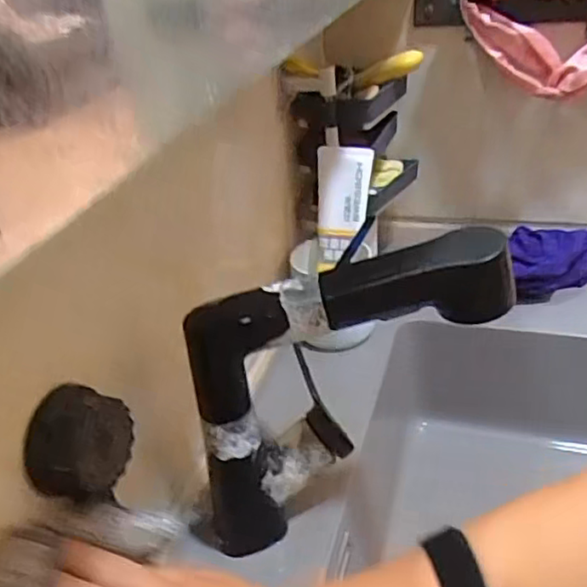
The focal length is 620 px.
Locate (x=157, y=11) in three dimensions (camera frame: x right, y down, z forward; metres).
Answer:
(-0.169, -0.352, 0.844)

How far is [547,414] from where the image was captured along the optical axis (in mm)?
665

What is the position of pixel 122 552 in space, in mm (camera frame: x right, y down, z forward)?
(-88, 134, 312)

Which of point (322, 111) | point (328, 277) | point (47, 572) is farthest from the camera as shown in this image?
point (322, 111)

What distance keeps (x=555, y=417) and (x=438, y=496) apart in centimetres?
16.5

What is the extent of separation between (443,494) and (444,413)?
0.102 metres

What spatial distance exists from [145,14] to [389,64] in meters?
0.377

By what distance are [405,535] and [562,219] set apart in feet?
1.395

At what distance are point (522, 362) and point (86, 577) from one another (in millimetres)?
504

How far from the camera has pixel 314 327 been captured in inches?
13.92

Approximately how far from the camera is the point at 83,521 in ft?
1.012

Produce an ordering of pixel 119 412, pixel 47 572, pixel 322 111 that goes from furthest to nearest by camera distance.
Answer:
pixel 322 111 → pixel 119 412 → pixel 47 572

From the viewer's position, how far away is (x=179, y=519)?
46.3cm

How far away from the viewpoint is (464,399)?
0.684 meters

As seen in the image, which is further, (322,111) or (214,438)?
(322,111)

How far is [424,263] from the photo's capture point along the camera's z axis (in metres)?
0.346

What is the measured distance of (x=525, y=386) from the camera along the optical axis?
66.2cm

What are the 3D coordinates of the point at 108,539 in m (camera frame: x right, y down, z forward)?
(-0.094, 0.126, 0.311)

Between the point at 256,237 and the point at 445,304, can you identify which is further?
the point at 256,237

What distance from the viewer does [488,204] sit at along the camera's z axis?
2.497 ft

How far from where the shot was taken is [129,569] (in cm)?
30.8

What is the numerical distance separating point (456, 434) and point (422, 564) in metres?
0.427

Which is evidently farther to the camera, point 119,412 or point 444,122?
point 444,122
